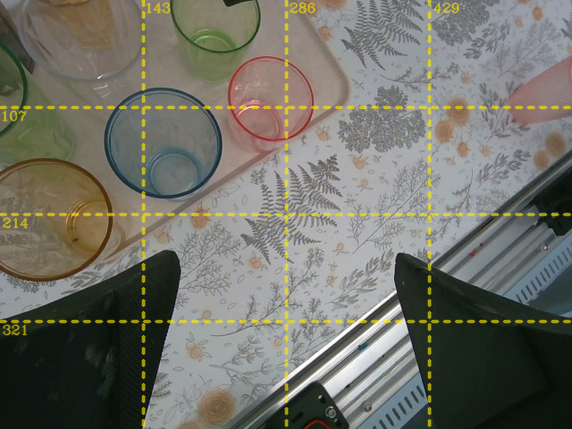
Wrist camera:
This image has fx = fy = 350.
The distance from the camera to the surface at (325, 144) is 44.3cm.
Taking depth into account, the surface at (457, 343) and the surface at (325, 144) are 37.1cm apart.
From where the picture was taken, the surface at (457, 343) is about 9.3cm away.
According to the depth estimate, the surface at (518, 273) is 50.2cm from the camera.
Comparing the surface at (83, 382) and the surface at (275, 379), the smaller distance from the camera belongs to the surface at (83, 382).
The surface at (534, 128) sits 53.1cm from the camera.
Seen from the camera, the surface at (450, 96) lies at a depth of 49.6cm.
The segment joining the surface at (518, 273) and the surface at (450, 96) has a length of 27.3cm.
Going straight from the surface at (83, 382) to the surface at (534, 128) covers 64.8cm.
